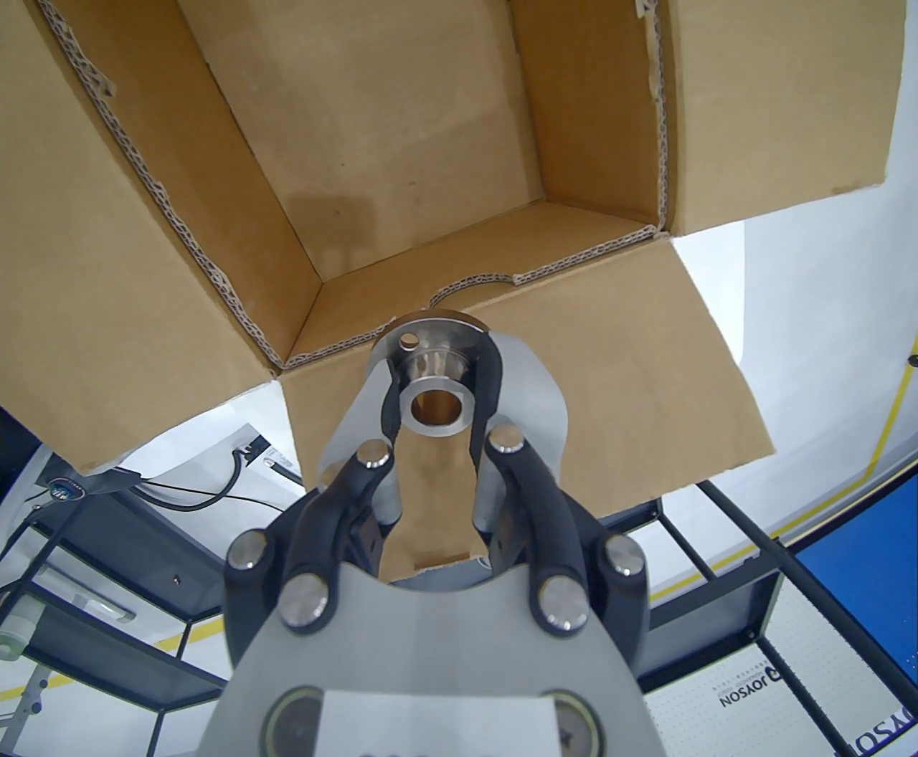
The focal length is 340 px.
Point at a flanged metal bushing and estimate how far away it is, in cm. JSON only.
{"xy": [432, 416], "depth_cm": 13.1}
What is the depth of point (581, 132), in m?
0.213
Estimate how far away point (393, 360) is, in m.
0.127
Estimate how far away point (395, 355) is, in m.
0.126
